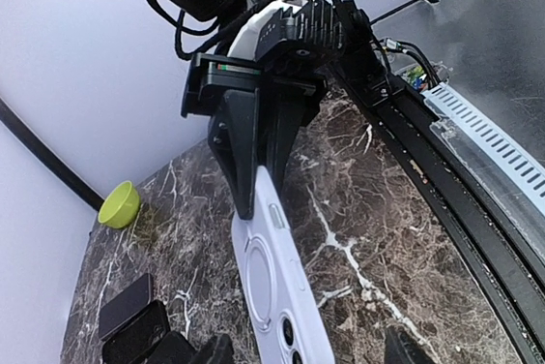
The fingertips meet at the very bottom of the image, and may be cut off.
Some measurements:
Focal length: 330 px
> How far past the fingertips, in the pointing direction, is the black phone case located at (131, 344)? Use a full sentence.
The axial distance from the jaws to the black phone case located at (131, 344) is 7.7 in.
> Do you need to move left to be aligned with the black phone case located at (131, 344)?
Yes
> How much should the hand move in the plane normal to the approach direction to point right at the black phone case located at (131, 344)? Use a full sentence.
To center the black phone case located at (131, 344) on the tool axis, the gripper moves 9.8 in left and 11.7 in down.
